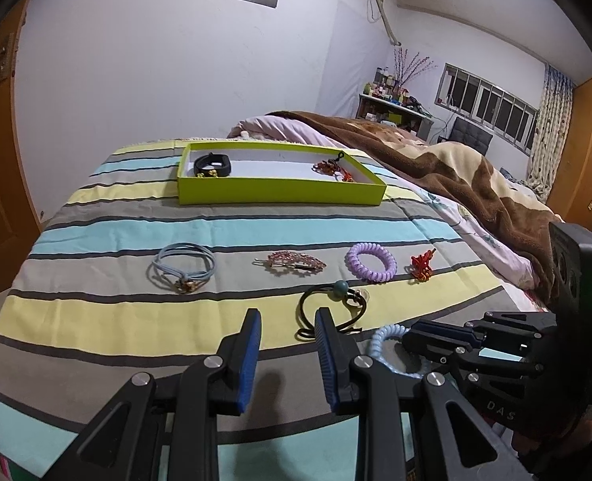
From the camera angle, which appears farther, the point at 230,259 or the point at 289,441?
the point at 230,259

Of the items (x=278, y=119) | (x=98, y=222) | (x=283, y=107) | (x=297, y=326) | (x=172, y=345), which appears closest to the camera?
(x=172, y=345)

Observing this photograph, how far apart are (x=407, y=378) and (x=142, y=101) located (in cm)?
137.6

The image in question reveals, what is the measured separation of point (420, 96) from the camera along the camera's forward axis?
2046 millimetres

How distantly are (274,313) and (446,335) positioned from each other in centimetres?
13.2

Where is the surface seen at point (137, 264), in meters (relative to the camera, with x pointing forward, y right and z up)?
(0.176, -0.134, -0.019)

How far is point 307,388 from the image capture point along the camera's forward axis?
0.13 meters

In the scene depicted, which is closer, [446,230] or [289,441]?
[289,441]

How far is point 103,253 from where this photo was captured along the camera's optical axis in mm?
174

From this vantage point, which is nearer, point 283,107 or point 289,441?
point 289,441

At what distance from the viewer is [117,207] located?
229mm

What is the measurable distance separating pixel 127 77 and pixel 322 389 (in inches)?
53.15

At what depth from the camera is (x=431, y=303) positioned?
0.680 ft

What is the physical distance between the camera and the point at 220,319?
157mm

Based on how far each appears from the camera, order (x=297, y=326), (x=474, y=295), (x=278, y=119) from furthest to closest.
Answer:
1. (x=278, y=119)
2. (x=474, y=295)
3. (x=297, y=326)

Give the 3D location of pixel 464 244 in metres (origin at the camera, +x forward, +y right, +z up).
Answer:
(0.315, 0.262, -0.004)

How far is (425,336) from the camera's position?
0.480 ft

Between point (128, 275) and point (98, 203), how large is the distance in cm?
15.0

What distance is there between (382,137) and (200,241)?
102.2 cm

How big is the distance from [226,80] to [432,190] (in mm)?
1250

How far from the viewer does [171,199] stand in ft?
0.86

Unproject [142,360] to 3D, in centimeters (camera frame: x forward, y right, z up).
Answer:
(11.6, -9.5, -7.3)

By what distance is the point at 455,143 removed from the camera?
74.4 cm
